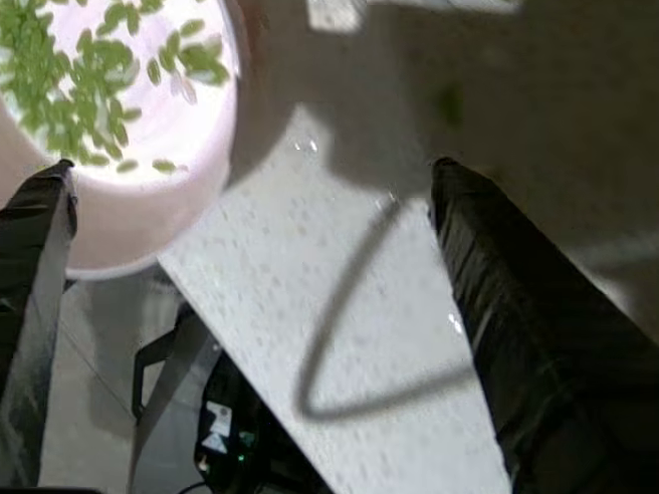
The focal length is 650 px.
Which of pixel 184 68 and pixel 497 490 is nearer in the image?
pixel 184 68

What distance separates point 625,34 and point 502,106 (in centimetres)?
3.3

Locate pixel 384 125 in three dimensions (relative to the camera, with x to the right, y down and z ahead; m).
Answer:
(0.016, -0.036, 0.198)

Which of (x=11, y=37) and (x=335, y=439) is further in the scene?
(x=335, y=439)

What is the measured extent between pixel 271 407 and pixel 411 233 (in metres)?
0.09

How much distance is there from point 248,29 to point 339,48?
0.03 m

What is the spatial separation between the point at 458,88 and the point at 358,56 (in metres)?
0.03

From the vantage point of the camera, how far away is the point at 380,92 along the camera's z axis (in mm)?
194

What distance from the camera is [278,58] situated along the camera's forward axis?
19.5cm

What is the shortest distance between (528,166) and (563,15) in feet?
0.14

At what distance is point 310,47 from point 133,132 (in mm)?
69

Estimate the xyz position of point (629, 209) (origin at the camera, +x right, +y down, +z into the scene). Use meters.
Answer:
(0.080, -0.011, 0.194)

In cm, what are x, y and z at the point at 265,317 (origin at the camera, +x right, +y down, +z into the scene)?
(-2.3, 2.6, 23.5)

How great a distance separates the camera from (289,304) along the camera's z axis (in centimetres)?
23.0

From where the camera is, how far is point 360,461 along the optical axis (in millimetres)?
252

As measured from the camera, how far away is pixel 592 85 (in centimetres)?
18.3

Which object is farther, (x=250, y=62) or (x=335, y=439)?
(x=335, y=439)

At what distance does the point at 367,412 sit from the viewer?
0.793 ft

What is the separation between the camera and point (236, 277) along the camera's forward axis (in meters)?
0.23

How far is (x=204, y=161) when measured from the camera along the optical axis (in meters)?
0.21

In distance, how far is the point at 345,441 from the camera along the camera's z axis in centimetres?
24.9
